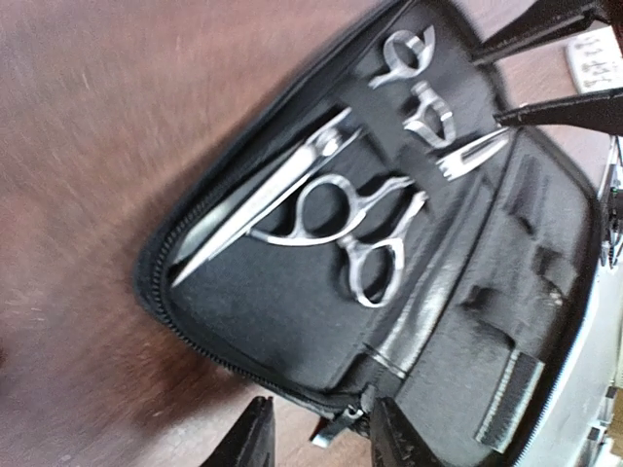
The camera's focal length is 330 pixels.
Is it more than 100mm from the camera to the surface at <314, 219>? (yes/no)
yes
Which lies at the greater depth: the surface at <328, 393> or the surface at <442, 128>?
the surface at <442, 128>
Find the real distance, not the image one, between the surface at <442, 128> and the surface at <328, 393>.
134mm
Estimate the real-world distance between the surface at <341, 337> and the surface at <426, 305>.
46mm
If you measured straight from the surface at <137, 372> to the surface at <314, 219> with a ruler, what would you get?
84mm
